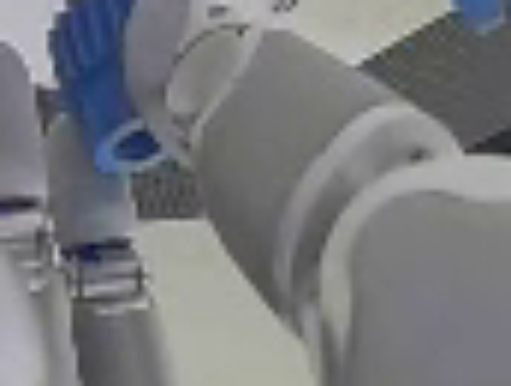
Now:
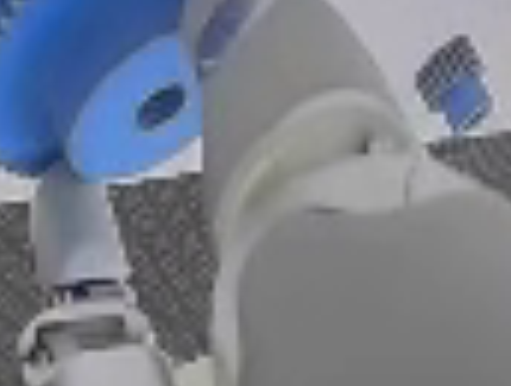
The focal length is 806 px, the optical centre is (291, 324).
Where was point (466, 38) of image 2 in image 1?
out of view
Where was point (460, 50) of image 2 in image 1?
out of view
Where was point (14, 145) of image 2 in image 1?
out of view
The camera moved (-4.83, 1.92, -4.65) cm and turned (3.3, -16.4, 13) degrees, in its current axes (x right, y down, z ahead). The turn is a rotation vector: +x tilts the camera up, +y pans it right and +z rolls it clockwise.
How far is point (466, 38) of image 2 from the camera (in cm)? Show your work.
Same point in image 1: out of view, so can't triangulate
Depth by eye ≈ 24.0 cm
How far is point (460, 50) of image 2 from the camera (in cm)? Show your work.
Same point in image 1: out of view, so can't triangulate
Depth by eye ≈ 22.9 cm
